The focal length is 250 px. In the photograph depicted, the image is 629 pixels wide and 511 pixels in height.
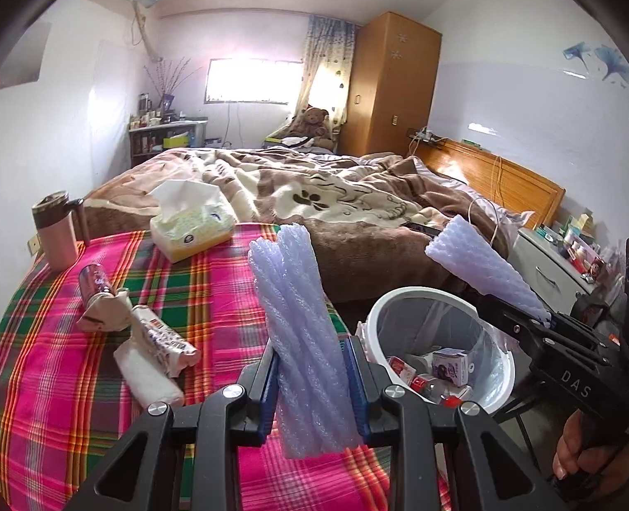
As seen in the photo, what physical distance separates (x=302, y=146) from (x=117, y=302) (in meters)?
2.384

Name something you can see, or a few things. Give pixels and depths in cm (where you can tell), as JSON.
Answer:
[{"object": "plaid table", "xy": [49, 384]}, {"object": "pale lilac foam sleeve", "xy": [297, 302], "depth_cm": 11.1}, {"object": "red can", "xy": [93, 281]}, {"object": "brown lidded mug", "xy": [55, 231]}, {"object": "tissue box", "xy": [190, 231], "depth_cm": 37.0}, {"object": "bin", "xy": [379, 314], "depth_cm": 34.1}]

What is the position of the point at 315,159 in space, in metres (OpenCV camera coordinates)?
(0.005, -0.653, 1.643)

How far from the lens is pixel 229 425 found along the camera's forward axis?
5.8 centimetres

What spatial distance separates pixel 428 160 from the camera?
71.15 inches

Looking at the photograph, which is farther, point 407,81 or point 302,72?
point 302,72

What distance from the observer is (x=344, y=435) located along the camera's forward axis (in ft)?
0.266

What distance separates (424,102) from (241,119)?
1.811 meters

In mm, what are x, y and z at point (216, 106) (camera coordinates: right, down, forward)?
(-1014, -1590, 2197)

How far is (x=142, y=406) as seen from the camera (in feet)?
0.527

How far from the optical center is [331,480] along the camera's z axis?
14.3 cm

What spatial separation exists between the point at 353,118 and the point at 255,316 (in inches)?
96.04

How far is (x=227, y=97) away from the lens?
2.182 metres

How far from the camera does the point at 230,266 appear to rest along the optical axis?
1.251 feet

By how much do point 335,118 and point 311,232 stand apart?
2.252 metres

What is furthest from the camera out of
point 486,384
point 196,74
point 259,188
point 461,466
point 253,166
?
point 196,74

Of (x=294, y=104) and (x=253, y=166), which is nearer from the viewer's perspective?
(x=253, y=166)

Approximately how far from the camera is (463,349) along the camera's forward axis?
37.8 cm
